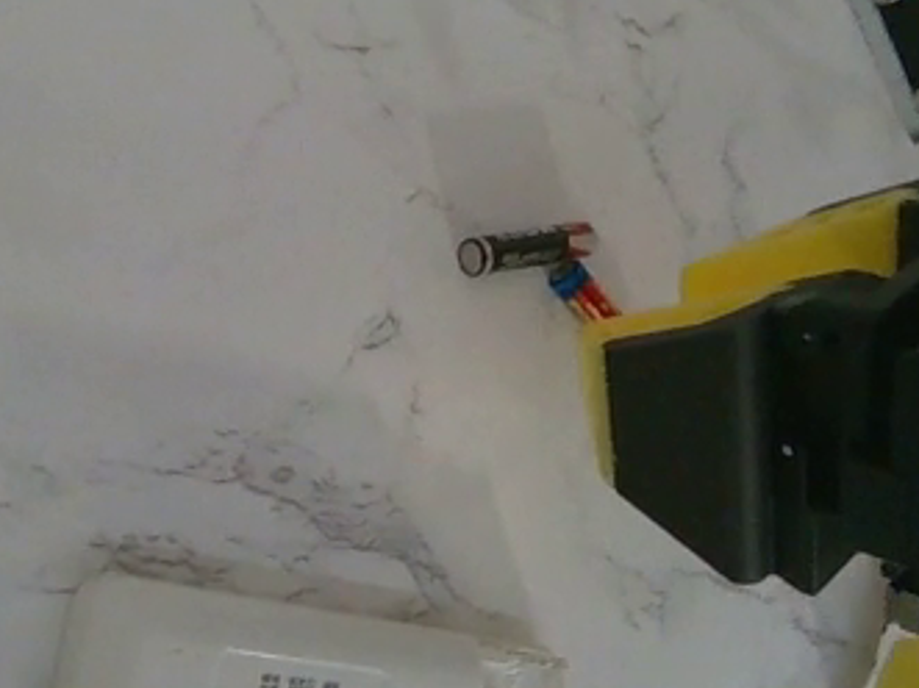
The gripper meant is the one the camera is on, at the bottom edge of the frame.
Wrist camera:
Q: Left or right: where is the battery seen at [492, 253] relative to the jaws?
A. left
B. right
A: B. right
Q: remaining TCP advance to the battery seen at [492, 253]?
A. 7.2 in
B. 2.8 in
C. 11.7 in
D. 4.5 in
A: A. 7.2 in
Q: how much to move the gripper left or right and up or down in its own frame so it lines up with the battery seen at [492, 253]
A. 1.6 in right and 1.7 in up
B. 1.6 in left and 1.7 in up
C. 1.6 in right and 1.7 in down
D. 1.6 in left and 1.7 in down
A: C. 1.6 in right and 1.7 in down
